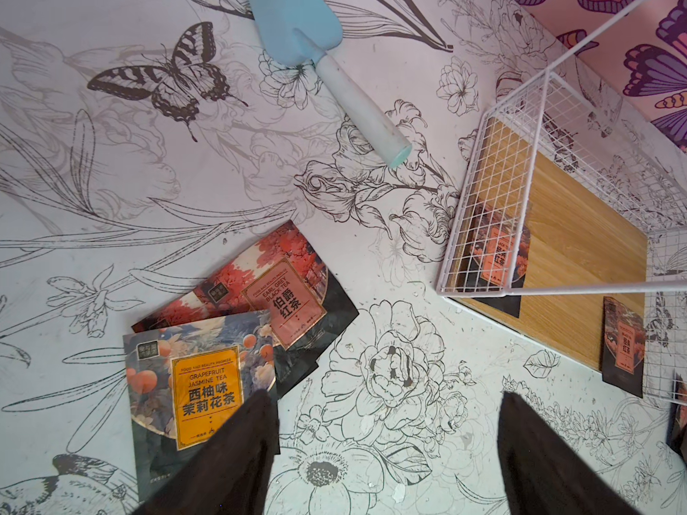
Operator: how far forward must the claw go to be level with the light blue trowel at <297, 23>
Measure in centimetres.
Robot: Roughly 24.8 centimetres ahead of the tips.
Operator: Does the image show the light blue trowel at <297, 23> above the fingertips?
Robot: Yes.
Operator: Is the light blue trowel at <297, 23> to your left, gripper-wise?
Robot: yes
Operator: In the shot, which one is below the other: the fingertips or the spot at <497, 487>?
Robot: The spot at <497, 487> appears below the fingertips in the shot.
